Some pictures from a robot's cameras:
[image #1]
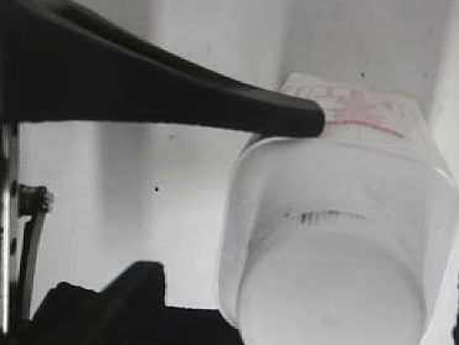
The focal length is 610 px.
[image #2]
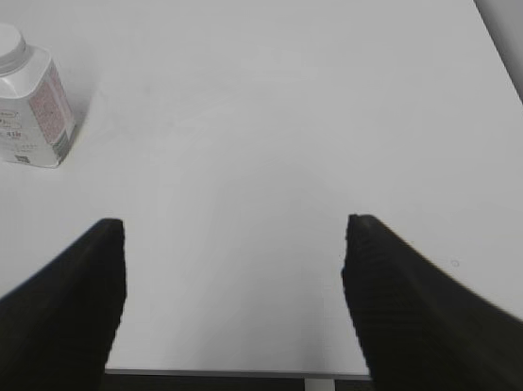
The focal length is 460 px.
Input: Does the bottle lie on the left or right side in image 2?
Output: left
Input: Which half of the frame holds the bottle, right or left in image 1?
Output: right
